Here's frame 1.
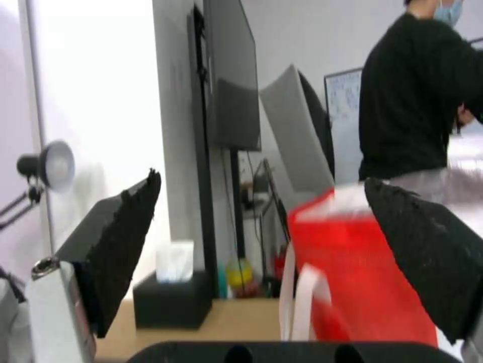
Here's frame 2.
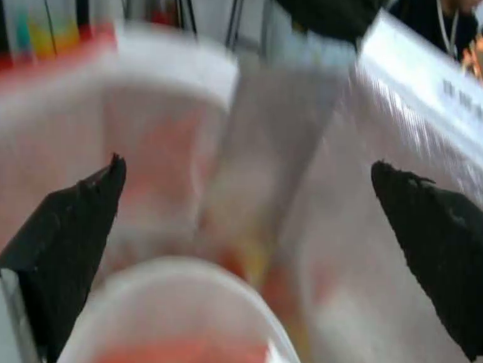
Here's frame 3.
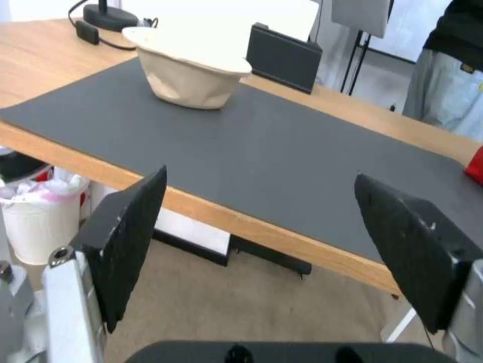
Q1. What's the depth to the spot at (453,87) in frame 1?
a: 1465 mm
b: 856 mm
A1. b

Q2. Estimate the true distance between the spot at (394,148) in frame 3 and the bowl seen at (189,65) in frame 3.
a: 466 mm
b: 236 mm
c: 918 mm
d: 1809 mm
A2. a

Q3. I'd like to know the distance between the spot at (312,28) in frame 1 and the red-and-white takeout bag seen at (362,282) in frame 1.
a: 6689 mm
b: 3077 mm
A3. b

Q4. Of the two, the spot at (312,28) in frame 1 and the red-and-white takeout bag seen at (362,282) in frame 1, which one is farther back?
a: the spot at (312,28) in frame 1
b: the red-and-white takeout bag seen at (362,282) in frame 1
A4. a

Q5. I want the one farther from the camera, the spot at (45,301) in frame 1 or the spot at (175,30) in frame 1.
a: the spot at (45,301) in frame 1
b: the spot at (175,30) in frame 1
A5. b

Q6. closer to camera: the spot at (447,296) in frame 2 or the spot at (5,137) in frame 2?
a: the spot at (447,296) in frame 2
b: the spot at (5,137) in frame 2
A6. a

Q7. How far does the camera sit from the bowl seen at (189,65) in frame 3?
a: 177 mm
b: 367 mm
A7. b

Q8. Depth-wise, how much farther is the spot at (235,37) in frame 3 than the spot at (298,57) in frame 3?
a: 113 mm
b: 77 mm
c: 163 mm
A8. c

